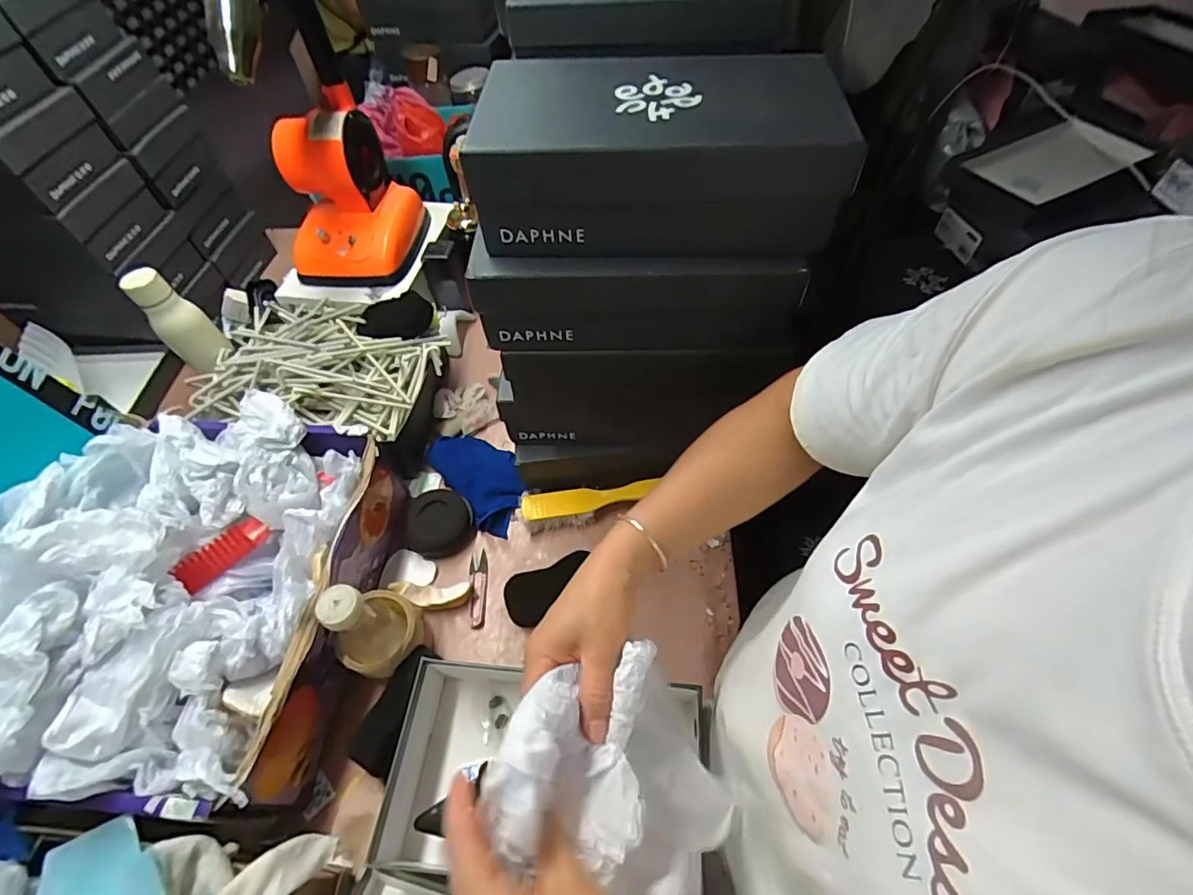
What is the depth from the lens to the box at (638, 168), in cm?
45.4
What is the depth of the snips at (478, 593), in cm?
68.5
